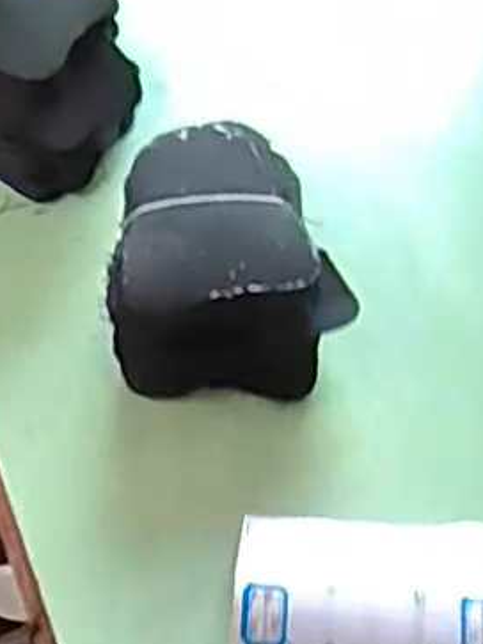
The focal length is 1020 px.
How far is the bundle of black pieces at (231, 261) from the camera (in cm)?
57.7
